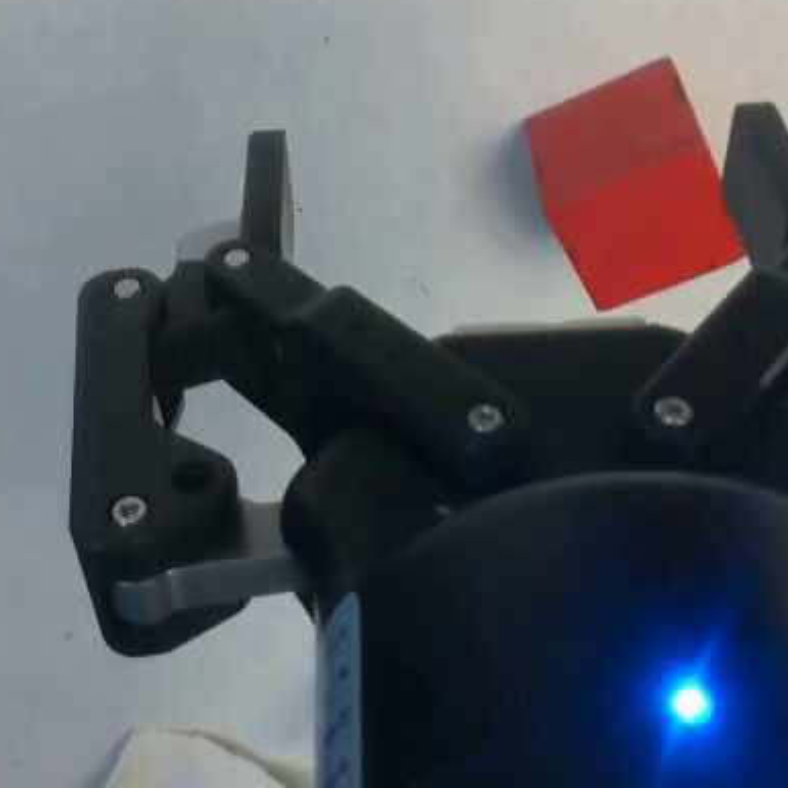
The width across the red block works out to 2 inches.
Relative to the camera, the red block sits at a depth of 14 inches.
